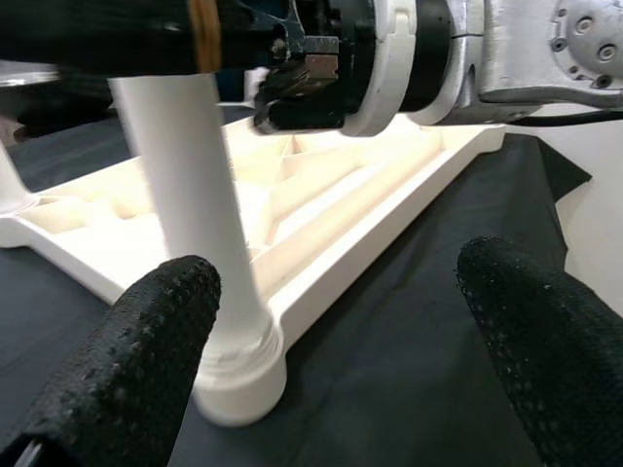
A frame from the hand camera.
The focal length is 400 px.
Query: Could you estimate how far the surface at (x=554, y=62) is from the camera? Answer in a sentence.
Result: Along the camera's viewing axis, the surface at (x=554, y=62) is 13.9 cm out.
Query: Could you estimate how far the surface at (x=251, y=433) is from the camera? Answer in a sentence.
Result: Along the camera's viewing axis, the surface at (x=251, y=433) is 19.8 cm out.
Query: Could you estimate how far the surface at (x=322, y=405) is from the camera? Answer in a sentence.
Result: Along the camera's viewing axis, the surface at (x=322, y=405) is 20.9 cm out.
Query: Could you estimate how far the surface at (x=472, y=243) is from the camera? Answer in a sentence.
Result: Along the camera's viewing axis, the surface at (x=472, y=243) is 9.7 cm out.
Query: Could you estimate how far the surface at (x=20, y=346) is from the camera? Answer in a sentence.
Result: Along the camera's viewing axis, the surface at (x=20, y=346) is 25.8 cm out.
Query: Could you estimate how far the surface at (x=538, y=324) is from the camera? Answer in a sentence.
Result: Along the camera's viewing axis, the surface at (x=538, y=324) is 7.3 cm out.
